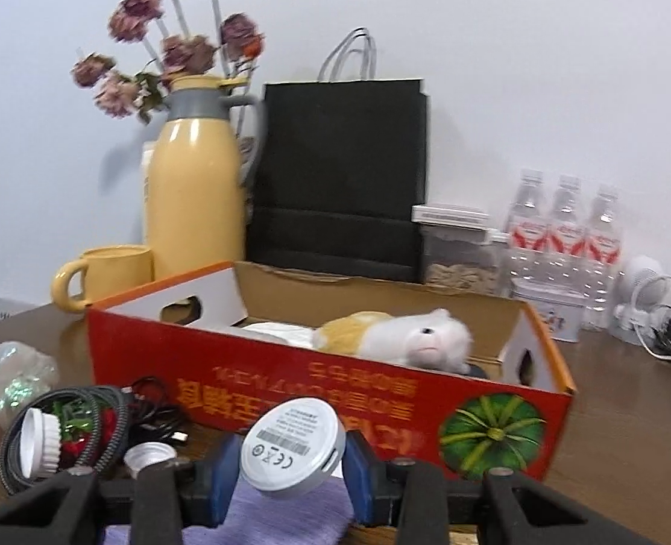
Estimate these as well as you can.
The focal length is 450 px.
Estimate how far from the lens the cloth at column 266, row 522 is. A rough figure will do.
18cm.
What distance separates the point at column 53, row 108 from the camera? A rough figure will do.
93cm.
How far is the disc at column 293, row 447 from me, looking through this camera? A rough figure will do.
13cm.
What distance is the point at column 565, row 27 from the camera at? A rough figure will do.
59cm.
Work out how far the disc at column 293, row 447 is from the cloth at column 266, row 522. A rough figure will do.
8cm.
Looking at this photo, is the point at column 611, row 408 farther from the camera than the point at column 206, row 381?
Yes.
